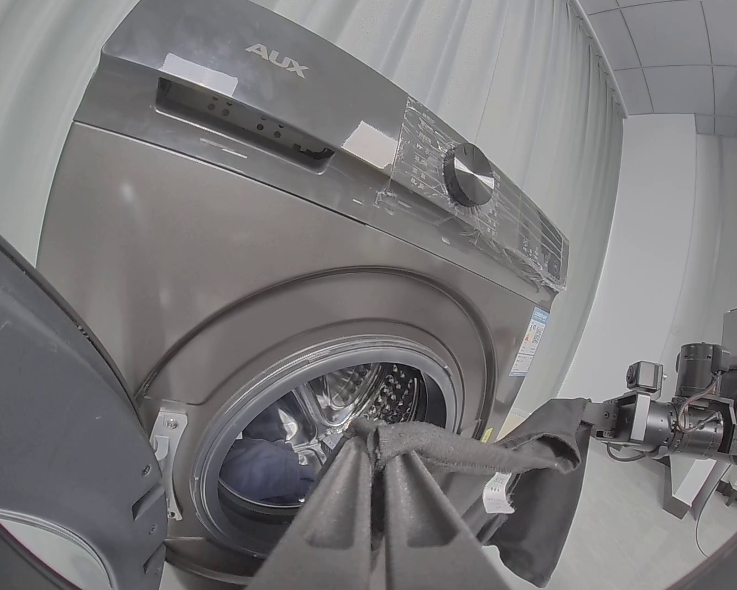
Point <303, 311> lies at roughly 9 inches from the camera.
Of point <355, 245> and point <492, 400>, the shallower in depth is point <355, 245>.
Measured from the camera, point <635, 279> is 66 inches away.
